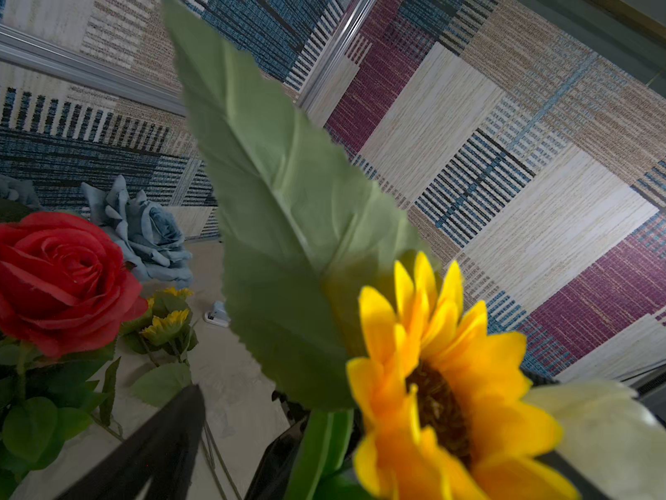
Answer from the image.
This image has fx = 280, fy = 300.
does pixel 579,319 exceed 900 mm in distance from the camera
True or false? false
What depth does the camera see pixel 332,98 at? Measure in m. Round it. 0.77 m
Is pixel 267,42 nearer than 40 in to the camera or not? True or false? true
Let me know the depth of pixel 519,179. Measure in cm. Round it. 59 cm
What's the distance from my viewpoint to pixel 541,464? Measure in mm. 65 mm
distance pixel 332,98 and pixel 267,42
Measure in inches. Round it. 9 in
